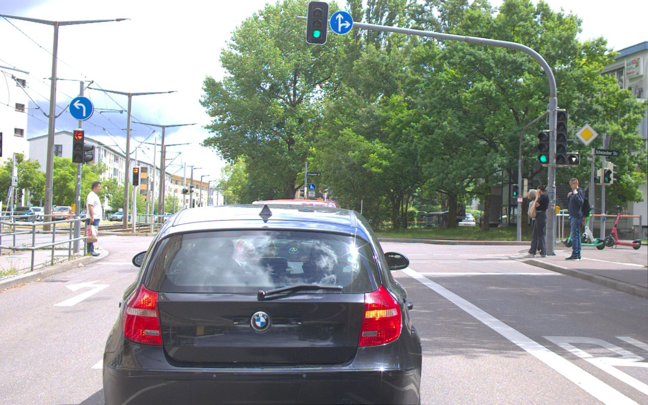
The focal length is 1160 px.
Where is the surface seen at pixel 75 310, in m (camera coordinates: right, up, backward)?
(-3.15, -1.42, -14.80)

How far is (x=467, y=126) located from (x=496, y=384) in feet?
154

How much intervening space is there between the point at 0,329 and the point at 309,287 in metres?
7.82

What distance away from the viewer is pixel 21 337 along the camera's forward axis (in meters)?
12.0

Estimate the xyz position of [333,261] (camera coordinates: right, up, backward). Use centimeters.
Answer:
(7, -38, -707)

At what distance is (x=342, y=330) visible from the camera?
564 centimetres

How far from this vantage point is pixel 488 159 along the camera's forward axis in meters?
56.1

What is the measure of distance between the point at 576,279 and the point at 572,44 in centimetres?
3592

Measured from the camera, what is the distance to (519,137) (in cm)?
5476

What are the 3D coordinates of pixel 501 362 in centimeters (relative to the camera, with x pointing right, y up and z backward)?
(164, -149, -1058)

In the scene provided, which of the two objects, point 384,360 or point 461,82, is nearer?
point 384,360

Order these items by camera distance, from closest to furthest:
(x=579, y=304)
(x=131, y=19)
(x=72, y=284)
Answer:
(x=579, y=304) < (x=72, y=284) < (x=131, y=19)

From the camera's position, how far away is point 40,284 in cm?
1911

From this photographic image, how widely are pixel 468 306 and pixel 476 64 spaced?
44.4 meters

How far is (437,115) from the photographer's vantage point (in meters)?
58.7

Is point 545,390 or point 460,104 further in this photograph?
point 460,104

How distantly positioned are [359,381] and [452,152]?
61.1 m

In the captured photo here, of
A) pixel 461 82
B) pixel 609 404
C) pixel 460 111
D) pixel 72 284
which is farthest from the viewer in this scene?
pixel 461 82

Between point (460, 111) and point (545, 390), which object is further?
point (460, 111)

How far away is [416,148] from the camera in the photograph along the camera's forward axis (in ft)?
207

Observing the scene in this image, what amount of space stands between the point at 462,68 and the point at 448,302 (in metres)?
49.6

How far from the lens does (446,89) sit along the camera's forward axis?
59.5 m

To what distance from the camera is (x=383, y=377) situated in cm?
569
